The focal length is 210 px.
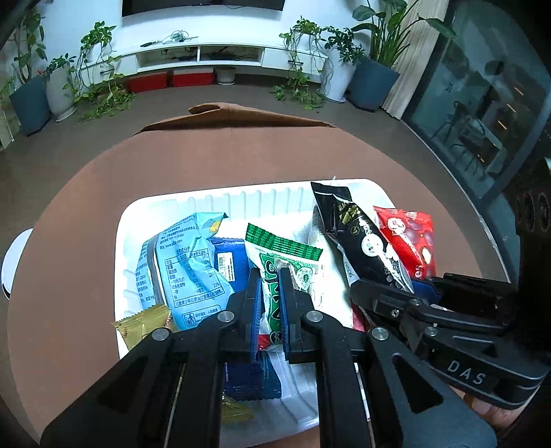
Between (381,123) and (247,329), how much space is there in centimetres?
217.7

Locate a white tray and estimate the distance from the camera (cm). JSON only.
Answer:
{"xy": [241, 196], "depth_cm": 17.1}

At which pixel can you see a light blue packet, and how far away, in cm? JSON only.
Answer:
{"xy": [182, 265], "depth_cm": 10.8}

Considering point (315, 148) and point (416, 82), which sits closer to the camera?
point (315, 148)

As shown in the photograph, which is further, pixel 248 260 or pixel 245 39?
pixel 245 39

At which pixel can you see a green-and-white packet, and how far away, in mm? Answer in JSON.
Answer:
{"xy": [292, 262], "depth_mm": 128}

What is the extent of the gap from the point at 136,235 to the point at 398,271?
19.6 cm

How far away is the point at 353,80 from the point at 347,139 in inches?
71.92

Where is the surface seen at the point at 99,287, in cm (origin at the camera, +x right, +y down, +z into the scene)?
(-13.8, 5.5, 12.6)

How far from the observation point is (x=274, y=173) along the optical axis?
0.773ft

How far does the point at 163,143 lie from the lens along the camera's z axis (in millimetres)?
237

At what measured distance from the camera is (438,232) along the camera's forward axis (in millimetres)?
234

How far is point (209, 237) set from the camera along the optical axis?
121mm

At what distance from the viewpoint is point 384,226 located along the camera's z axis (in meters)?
0.16

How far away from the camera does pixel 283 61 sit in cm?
128.9

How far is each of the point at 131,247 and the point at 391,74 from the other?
7.070 feet

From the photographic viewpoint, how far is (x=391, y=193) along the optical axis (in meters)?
0.26

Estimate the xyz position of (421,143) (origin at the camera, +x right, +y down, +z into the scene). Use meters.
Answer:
(1.626, -0.815, 1.753)

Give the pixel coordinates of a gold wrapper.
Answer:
(145,324)

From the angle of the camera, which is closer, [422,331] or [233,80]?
[422,331]

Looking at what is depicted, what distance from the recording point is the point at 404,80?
149.6 cm
